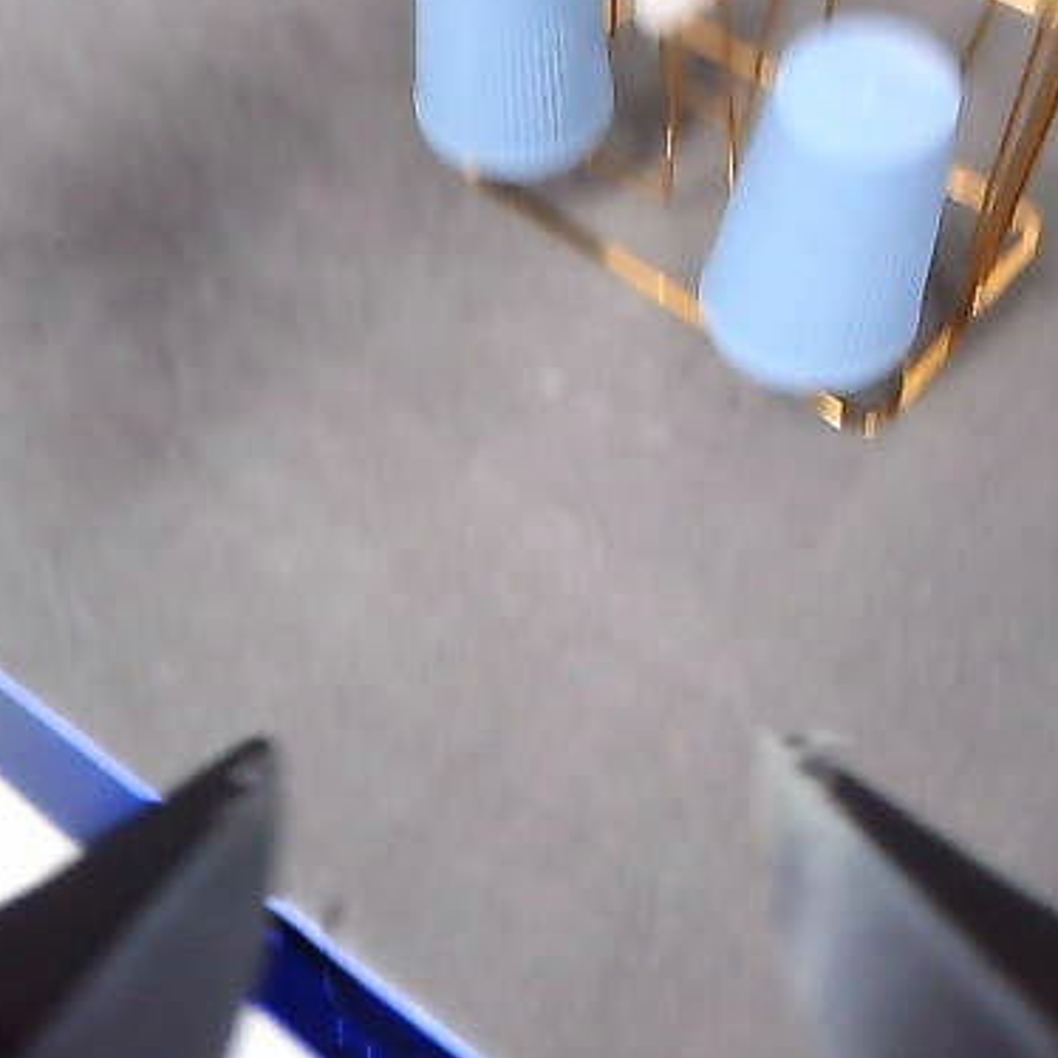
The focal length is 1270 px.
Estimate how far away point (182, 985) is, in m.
0.10
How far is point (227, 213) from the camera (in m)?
0.56
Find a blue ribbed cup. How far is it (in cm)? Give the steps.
Location: (513, 66)
Edge pixels: (417, 14), (601, 14)
Apparent span = 601 - 417 = 184 px
True span ≈ 6.7 cm
Distance = focal length × true span / apparent span = 1270 × 6.7 / 184 = 46.2 cm
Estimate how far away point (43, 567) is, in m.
0.49
